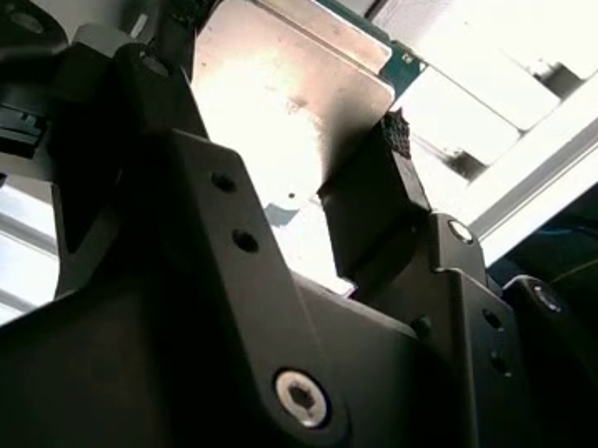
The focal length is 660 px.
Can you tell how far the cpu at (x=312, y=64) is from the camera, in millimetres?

Roughly 156 mm from the viewpoint.

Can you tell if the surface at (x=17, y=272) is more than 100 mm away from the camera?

Yes.

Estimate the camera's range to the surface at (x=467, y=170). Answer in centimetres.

I'd say 24.6 cm.

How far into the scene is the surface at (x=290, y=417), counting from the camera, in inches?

Roughly 2.7 in from the viewpoint.

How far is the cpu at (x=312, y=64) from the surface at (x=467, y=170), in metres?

roughly 0.108 m

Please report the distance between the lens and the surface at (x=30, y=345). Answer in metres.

About 0.066 m.

